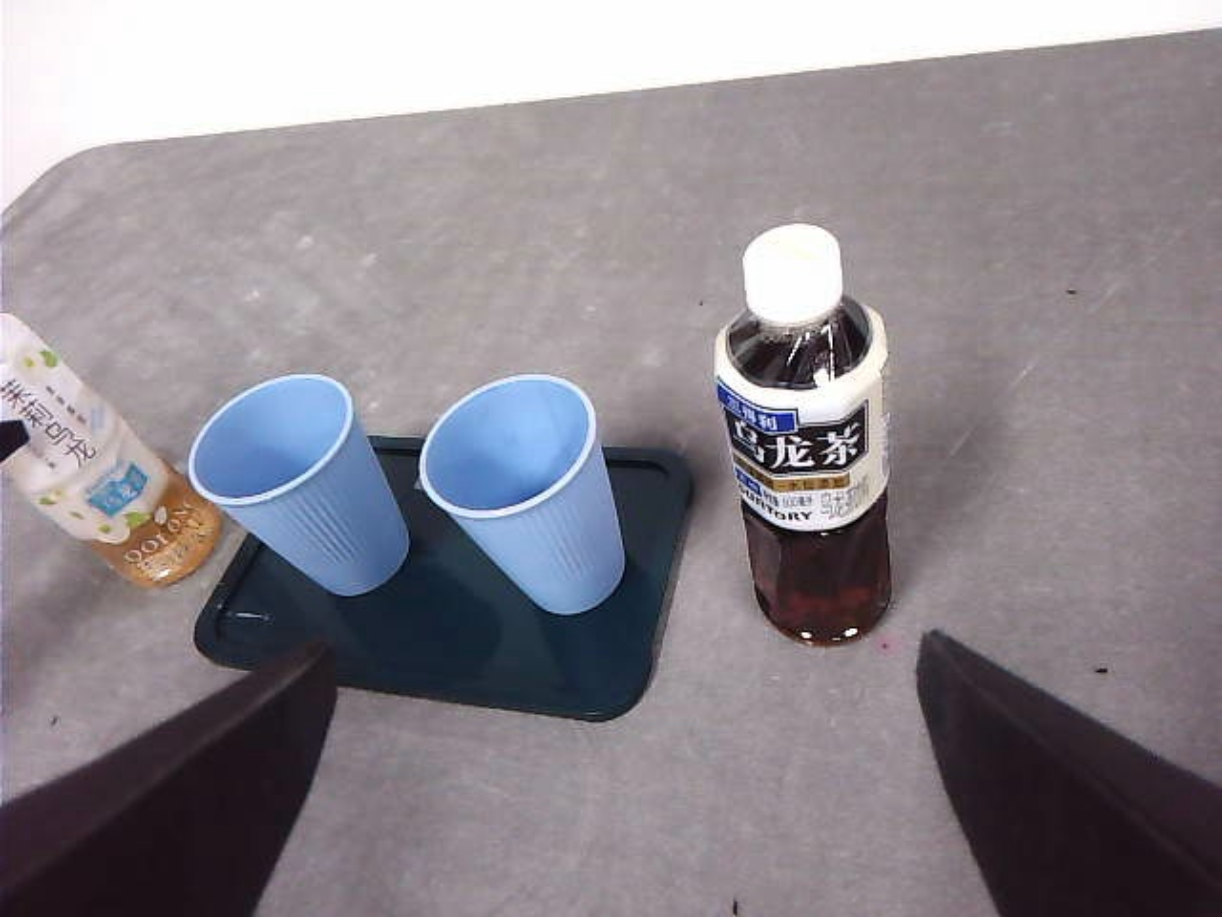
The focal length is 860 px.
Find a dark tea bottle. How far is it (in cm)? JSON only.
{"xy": [806, 459], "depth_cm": 29.6}
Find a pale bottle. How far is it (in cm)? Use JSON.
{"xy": [98, 486], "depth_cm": 44.8}
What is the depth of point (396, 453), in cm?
54.4
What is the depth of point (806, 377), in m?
0.276
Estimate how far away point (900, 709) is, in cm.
37.7
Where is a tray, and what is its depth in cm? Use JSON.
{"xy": [478, 642], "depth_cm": 44.0}
